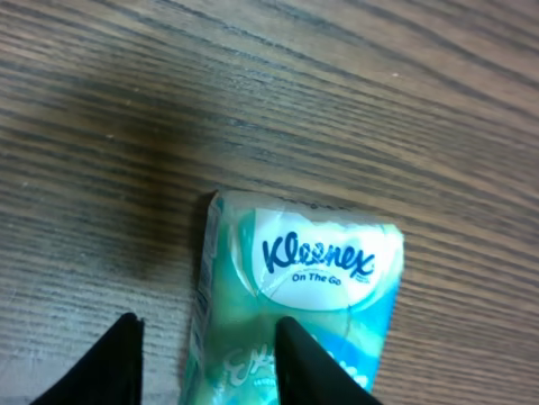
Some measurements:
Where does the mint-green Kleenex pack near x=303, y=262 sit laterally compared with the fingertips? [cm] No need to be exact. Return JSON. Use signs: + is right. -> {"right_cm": 2}
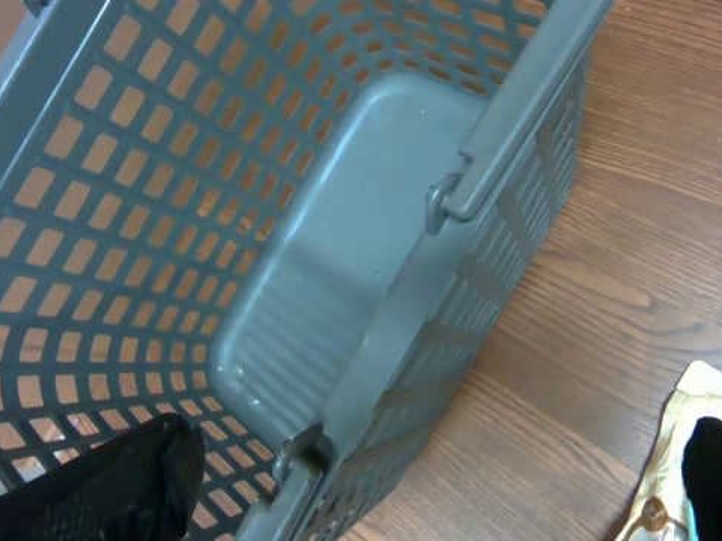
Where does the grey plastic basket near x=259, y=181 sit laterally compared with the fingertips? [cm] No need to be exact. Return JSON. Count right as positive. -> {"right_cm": -15}
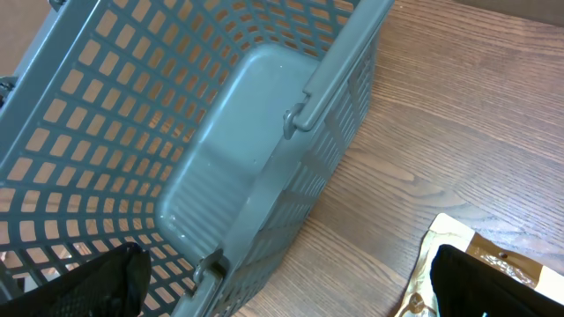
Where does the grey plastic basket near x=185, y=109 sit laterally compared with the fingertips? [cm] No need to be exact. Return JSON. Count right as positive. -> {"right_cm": -15}
